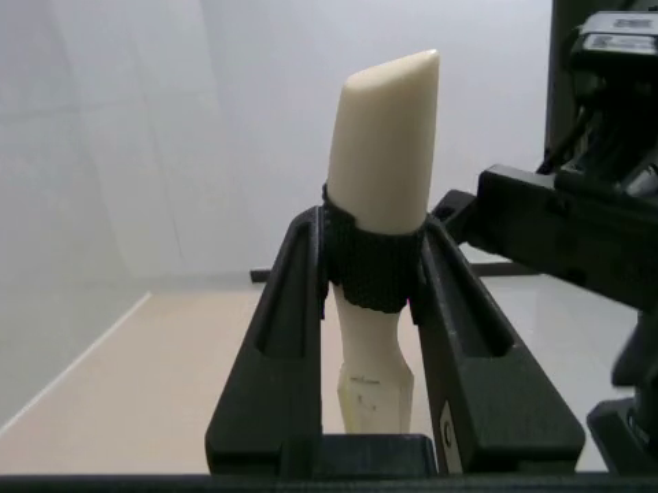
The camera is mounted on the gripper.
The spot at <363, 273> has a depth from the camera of 102mm.
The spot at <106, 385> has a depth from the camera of 691mm.
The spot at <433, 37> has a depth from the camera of 1494mm.
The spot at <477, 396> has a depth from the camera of 68mm.
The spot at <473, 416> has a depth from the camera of 65mm.
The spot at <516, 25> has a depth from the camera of 1512mm.
